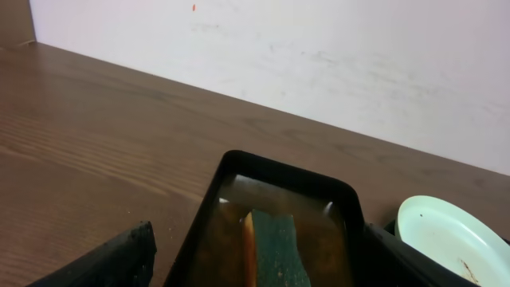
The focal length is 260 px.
are my fingertips left of the sponge @ (274, 247)? (Y/N)
Answer: Y
When the sponge @ (274, 247) is moved to the blue plate @ (450, 234), does it go right or left in the photo?
Answer: right
